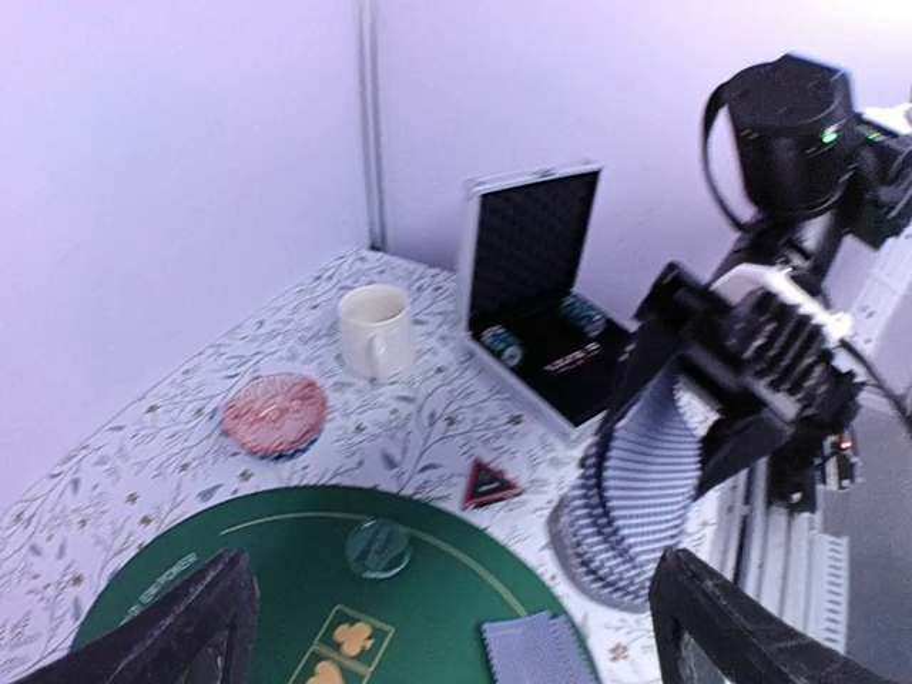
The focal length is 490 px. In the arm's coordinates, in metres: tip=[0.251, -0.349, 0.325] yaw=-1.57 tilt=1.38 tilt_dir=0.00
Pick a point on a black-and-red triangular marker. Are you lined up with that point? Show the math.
Black-and-red triangular marker: at (489, 485)
Going straight down, the gripper lands: below the picture
Offset right in the picture ≈ 0.046 m
Offset up in the picture ≈ 0.253 m
Picture right, in the arm's axes = (cos(yaw), sin(yaw)) = (cos(-1.57), sin(-1.57)) = (0.001, -1.000)
Picture up, in the arm's axes = (-sin(yaw), cos(yaw)) = (1.000, 0.001)
Move = offset right × picture right + offset up × picture up = 0.046 × (0.001, -1.000) + 0.253 × (1.000, 0.001) = (0.253, -0.046) m
Goal = tip + move = (0.251, -0.349) + (0.253, -0.046) = (0.504, -0.395) m
Distance to move = √(0.253² + (-0.046)²) = 0.257 m
Lined up (within 0.02 m)? 0.257 ≥ 0.02, so no
